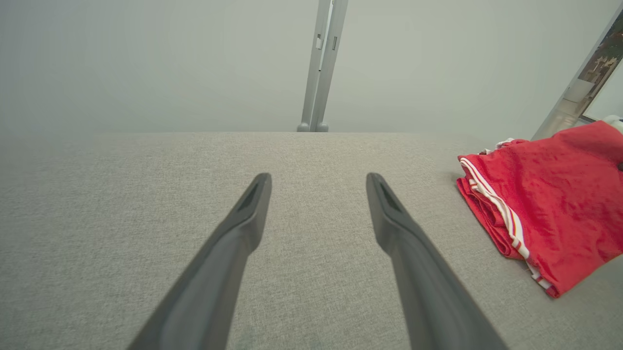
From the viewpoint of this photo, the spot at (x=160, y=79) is 56.8 centimetres away.
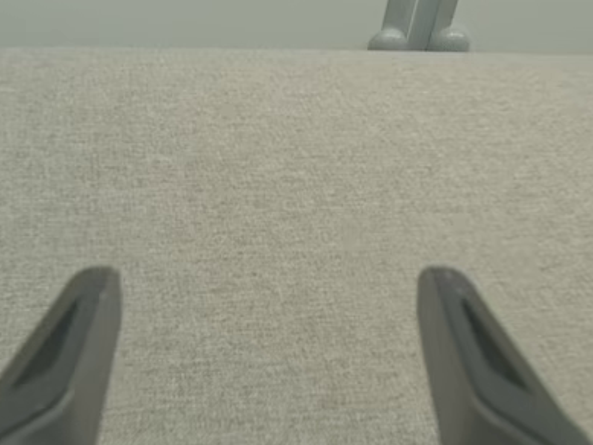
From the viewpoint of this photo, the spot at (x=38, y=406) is 7.7 centimetres away.
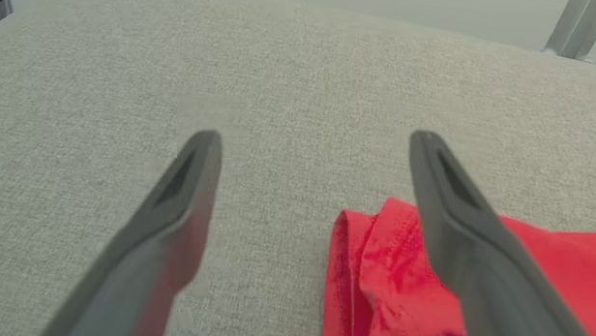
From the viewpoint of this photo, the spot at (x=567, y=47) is 76.5 centimetres away.
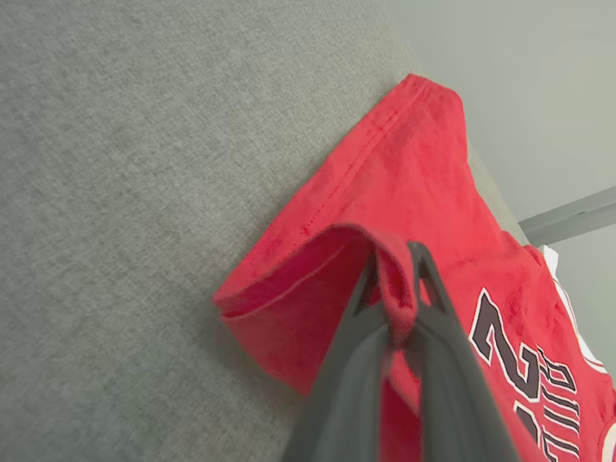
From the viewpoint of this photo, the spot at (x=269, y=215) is 17.3 centimetres away.
